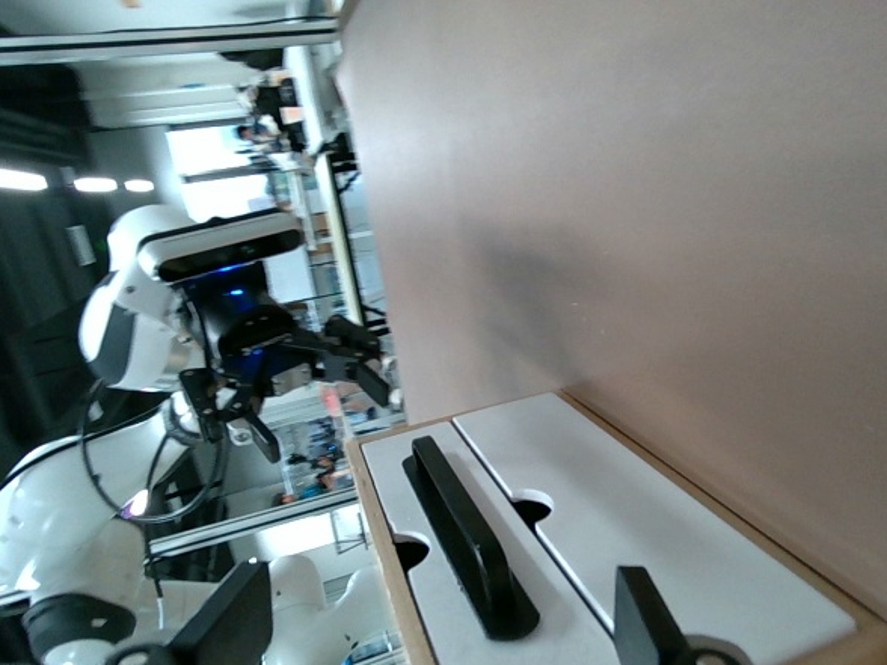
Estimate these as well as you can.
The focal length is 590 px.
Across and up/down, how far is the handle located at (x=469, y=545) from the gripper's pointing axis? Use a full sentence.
To center the handle located at (x=469, y=545) on the tool axis, the gripper moves 0.4 cm right and 4.7 cm down.
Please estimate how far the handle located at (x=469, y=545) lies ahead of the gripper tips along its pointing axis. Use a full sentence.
Along the gripper's pointing direction, the handle located at (x=469, y=545) lies ahead of the fingertips by 12.8 cm.
